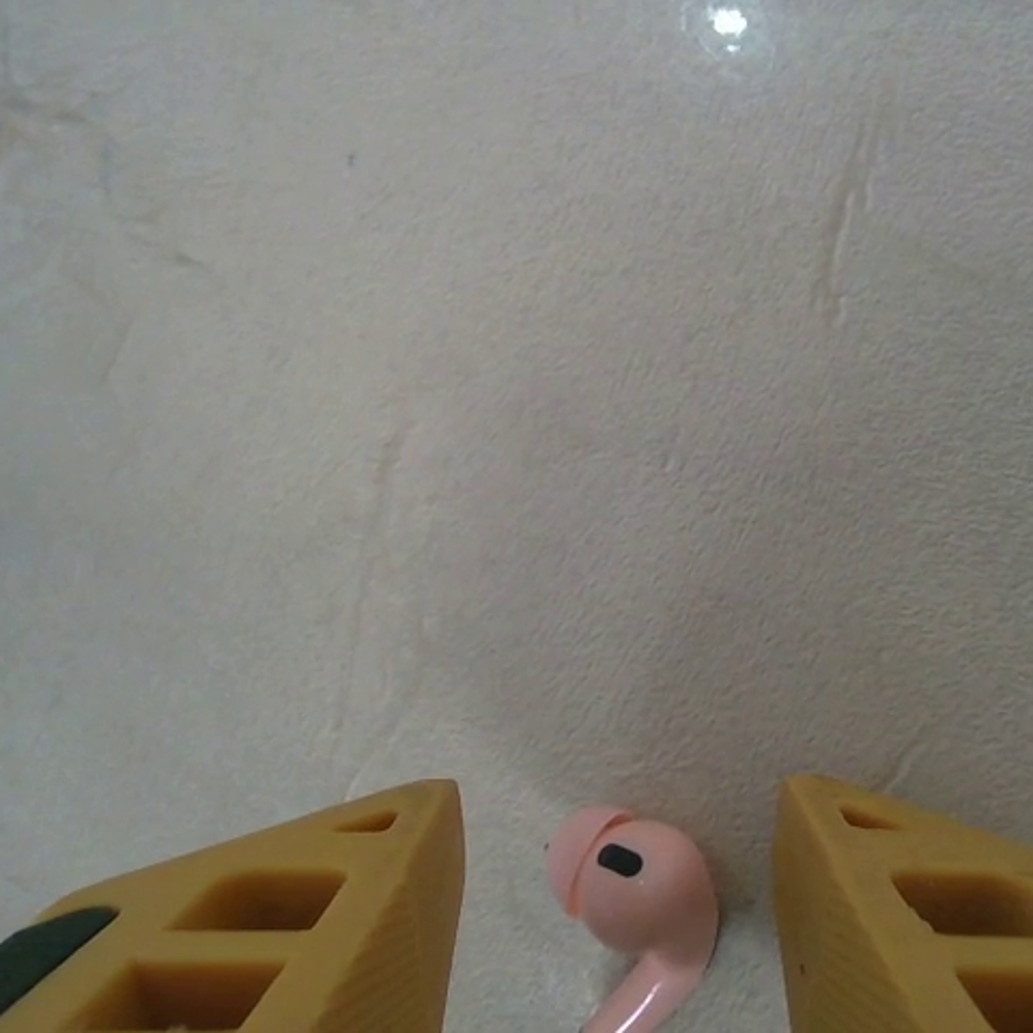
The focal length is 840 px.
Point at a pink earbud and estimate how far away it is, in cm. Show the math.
Position in the image: (638, 887)
Endpoints: (585, 928), (715, 897)
Span in the image = sqrt((715 - 585)**2 + (928 - 897)**2) = 134 px
Physical span ~ 1.5 cm
Depth = focal length * physical span / span in the image = 840 * 1.5 / 134 = 9.4 cm
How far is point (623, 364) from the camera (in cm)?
11.3
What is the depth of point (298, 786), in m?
0.137
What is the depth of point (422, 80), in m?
0.136
